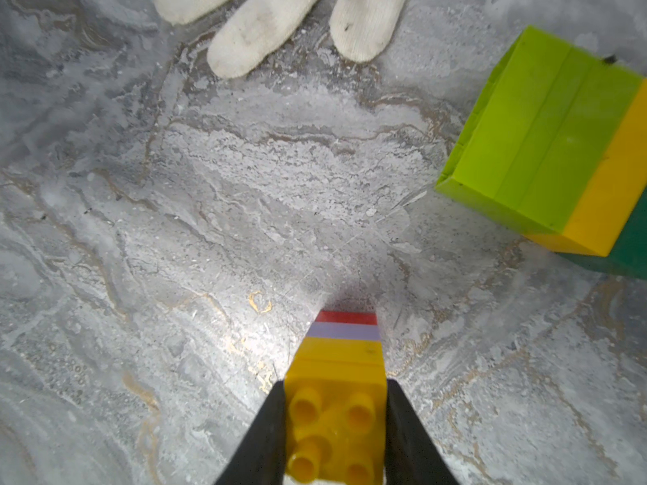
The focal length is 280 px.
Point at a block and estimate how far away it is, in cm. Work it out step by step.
Pixel: (335, 378)
Edges: (285, 398), (385, 402)
Apparent size = √((385 - 285)² + (402 - 398)²) = 100 px
True size ≈ 3.0 cm
Distance from the camera = focal length × true size / apparent size = 280 × 3.0 / 100 = 8.4 cm
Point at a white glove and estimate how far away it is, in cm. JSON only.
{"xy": [264, 21], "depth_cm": 14.2}
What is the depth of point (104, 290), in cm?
15.5
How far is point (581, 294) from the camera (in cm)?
13.5
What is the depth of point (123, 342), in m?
0.156
